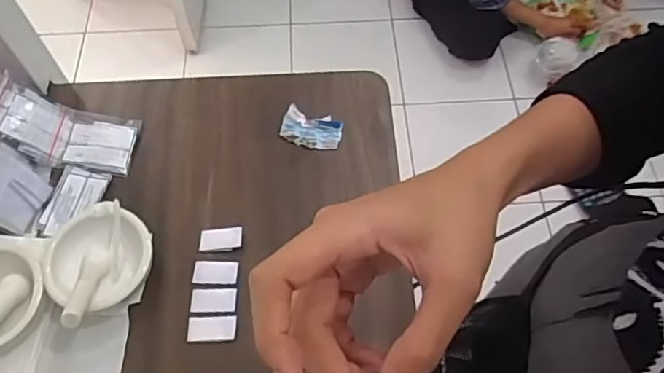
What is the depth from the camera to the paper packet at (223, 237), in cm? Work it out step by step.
Opposite edges: (199, 242), (242, 237)
True size across the line of sight ≈ 4.5 cm
Size in the image = √((242 − 199)² + (242 − 237)²) = 43 px
Focal length ≈ 580 px
Distance = focal length × true size ÷ size in the image = 580 × 4.5 ÷ 43 = 60.7 cm
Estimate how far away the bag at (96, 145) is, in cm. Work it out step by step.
Opposite edges: (57, 134), (134, 148)
True size across the line of sight ≈ 8.9 cm
Size in the image = √((134 − 57)² + (148 − 134)²) = 78 px
Distance = focal length × true size ÷ size in the image = 580 × 8.9 ÷ 78 = 66.2 cm
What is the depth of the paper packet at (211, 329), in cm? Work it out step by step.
Opposite edges: (187, 330), (236, 328)
True size across the line of sight ≈ 4.7 cm
Size in the image = √((236 − 187)² + (330 − 328)²) = 49 px
Distance = focal length × true size ÷ size in the image = 580 × 4.7 ÷ 49 = 55.6 cm
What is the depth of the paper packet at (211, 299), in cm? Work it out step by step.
Opposite edges: (190, 300), (236, 300)
True size across the line of sight ≈ 4.6 cm
Size in the image = 236 − 190 = 46 px
Distance = focal length × true size ÷ size in the image = 580 × 4.6 ÷ 46 = 58.0 cm
